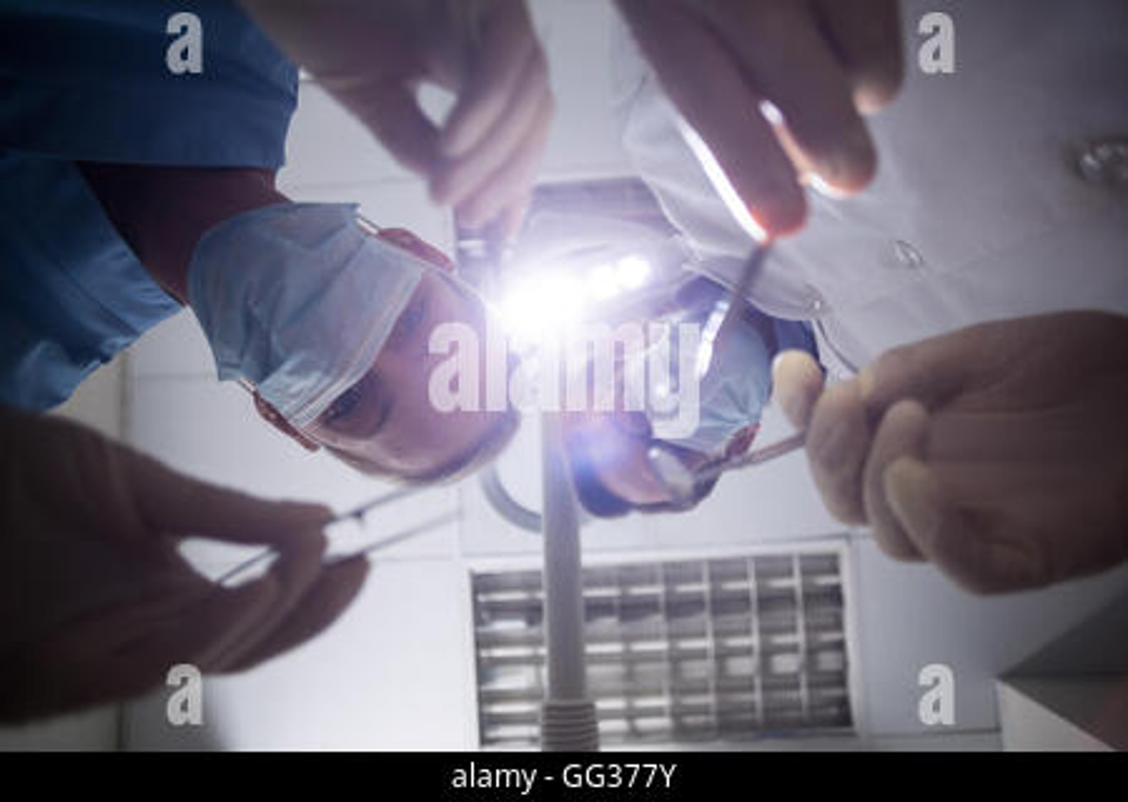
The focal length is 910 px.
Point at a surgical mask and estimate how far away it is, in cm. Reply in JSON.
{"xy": [299, 302], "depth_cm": 56.7}
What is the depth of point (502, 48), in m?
0.47
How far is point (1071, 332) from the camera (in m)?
0.55
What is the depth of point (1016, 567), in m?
0.49
